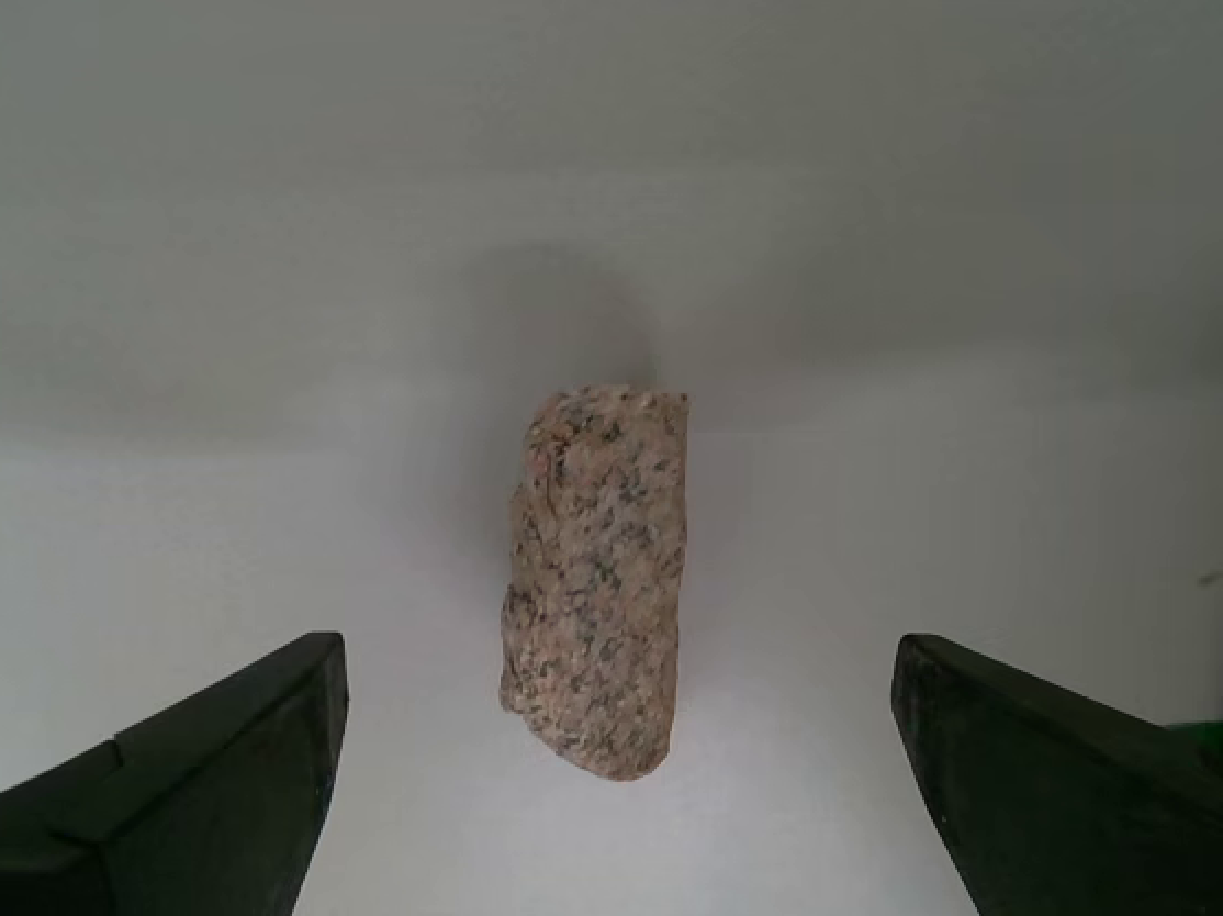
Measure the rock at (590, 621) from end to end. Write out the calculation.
Actual size ≈ 5.6 cm
Opposite edges: (582, 768), (605, 386)
Apparent size = √((605 − 582)² + (768 − 386)²) = 383 px
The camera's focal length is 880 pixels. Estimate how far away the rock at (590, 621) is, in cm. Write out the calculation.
Distance = focal length × actual size ÷ apparent size = 880 × 5.6 ÷ 383 = 12.9 cm
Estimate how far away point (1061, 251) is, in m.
0.15
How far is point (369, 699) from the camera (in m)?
0.16
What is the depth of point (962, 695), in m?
0.09
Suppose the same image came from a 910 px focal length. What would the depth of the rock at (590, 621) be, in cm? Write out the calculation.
Distance = focal length × actual size ÷ apparent size = 910 × 5.6 ÷ 383 = 13.3 cm
